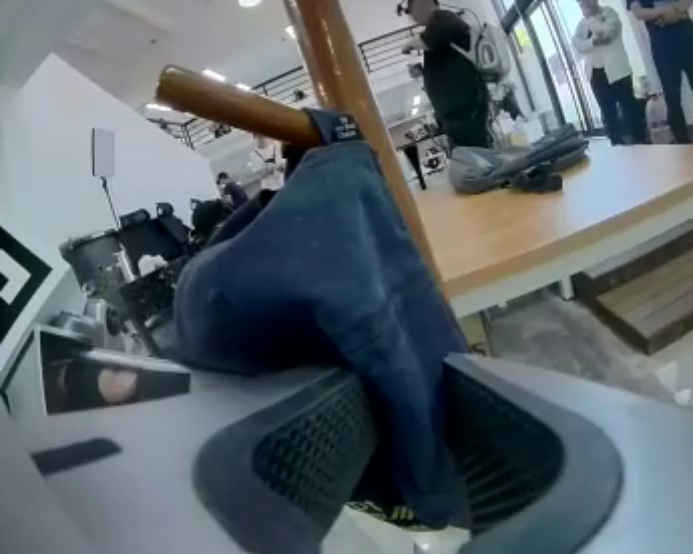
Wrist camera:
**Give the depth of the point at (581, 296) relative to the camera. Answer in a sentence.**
The point at (581, 296) has a depth from the camera of 124.6 cm.

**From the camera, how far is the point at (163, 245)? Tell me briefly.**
The depth of the point at (163, 245) is 327.2 cm.

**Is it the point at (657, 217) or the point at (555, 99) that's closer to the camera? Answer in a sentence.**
Depth-wise, of the point at (657, 217) and the point at (555, 99), the nearer is the point at (657, 217).

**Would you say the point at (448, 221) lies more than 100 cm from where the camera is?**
No

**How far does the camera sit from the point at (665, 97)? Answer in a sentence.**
The camera sees the point at (665, 97) at a depth of 117.0 cm.

